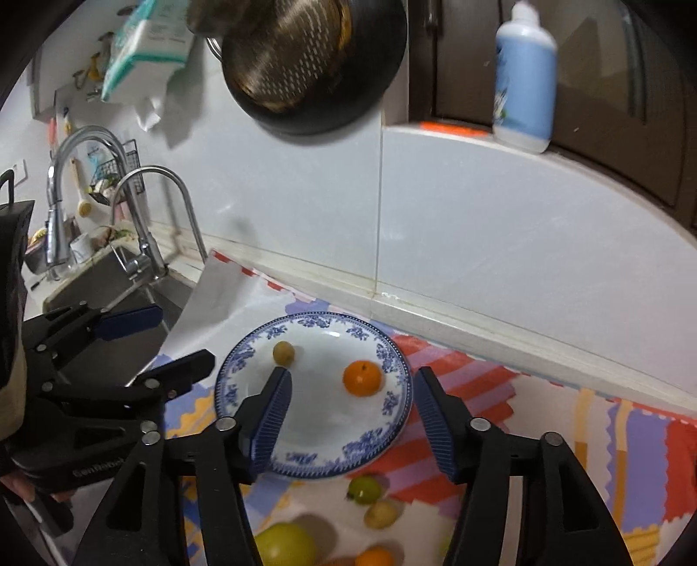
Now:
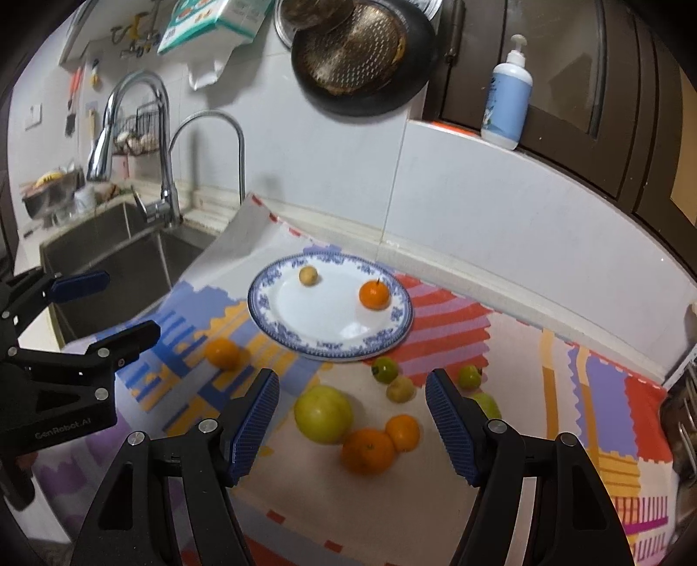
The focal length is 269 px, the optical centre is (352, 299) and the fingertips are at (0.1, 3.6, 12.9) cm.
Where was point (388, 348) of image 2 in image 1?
[372, 461]
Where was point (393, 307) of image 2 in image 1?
[387, 391]
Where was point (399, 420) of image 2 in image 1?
[373, 554]
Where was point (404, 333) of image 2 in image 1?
[396, 433]
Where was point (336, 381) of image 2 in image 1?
[307, 501]
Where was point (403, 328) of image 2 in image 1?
[396, 425]
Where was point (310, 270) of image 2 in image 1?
[285, 347]
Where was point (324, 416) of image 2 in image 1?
[285, 556]
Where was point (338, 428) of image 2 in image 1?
[305, 563]
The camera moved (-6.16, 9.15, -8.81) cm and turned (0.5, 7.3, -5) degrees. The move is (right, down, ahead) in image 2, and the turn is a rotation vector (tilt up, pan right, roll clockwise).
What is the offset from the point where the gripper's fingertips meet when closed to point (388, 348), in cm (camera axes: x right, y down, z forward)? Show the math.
Match in image 1: (372, 461)
Lens distortion: too large to triangulate
Depth ≈ 29.4 cm
Right of the camera ≈ 4.0 cm
Down from the camera ≈ 5.5 cm
From the fingertips = (right, down, depth) - fingertips = (4.0, 5.5, 29.4) - (0.1, 3.6, 12.9) = (3.9, 1.9, 16.5) cm
If I closed now, would that point be between the fingertips? no
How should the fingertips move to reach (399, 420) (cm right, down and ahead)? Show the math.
Match in image 1: (373, 554)
Lens distortion: too large to triangulate
Depth ≈ 21.5 cm
Right of the camera ≈ 4.0 cm
Down from the camera ≈ 10.5 cm
From the fingertips = (right, down, depth) - fingertips = (4.0, 10.5, 21.5) - (0.1, 3.6, 12.9) = (3.9, 6.9, 8.6) cm
If I closed now, would that point be between the fingertips? no
